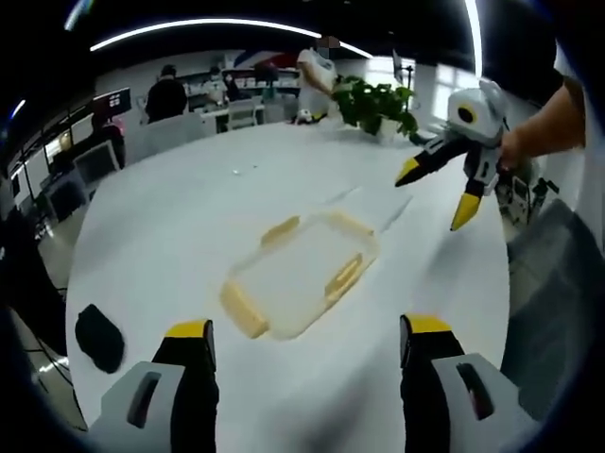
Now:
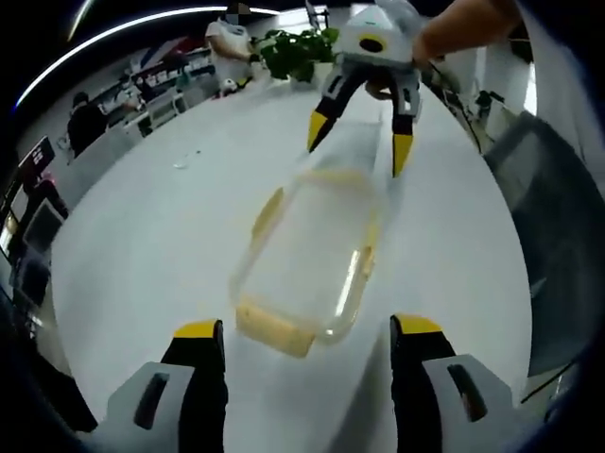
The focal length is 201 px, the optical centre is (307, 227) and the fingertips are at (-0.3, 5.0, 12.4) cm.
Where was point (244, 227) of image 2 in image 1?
[256, 234]
